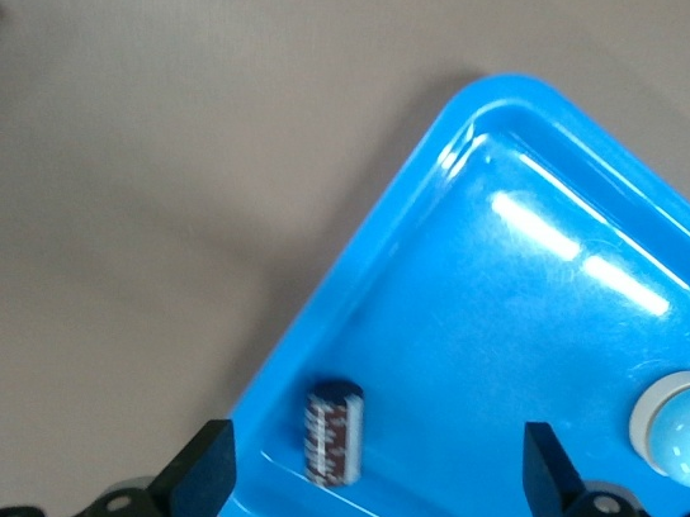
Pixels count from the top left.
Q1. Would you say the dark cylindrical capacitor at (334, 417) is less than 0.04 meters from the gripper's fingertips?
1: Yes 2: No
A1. 2

